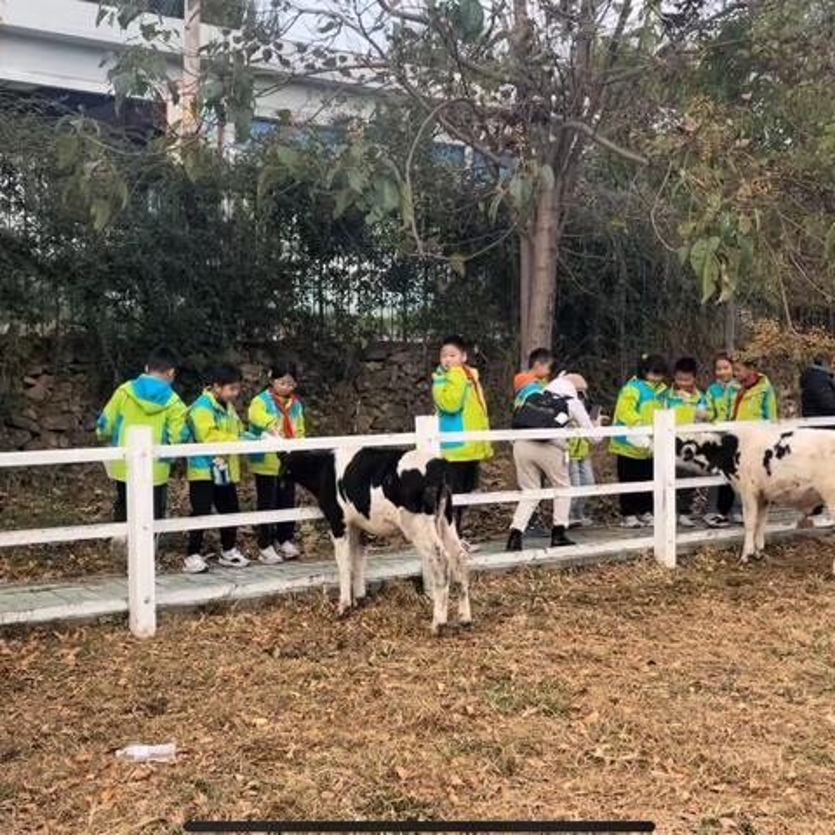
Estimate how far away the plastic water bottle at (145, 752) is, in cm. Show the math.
Edge pixels: (115, 754), (176, 752)
True size ≈ 27.4 cm
Apparent size = √((176 - 115)² + (754 - 752)²) = 61 px
Focal length ≈ 1010 px
Depth = focal length · true size / apparent size = 1010 · 27.4 / 61 = 453.7 cm
